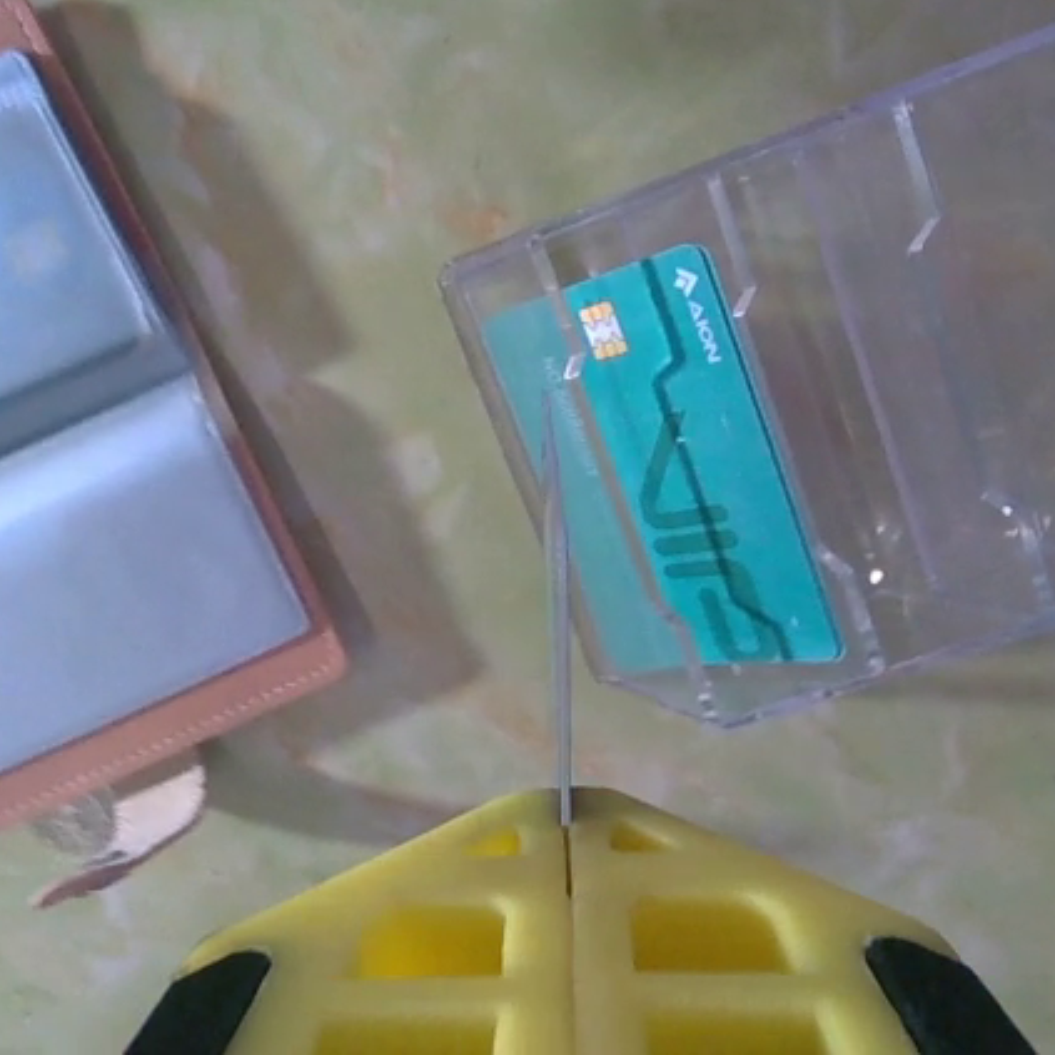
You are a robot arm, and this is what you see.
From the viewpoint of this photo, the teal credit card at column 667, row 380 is 18.7 centimeters away.
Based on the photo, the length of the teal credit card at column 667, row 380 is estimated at 8.3 centimeters.
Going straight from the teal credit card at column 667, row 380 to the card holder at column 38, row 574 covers 13.8 centimeters.
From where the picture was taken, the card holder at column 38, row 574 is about 20.5 centimeters away.
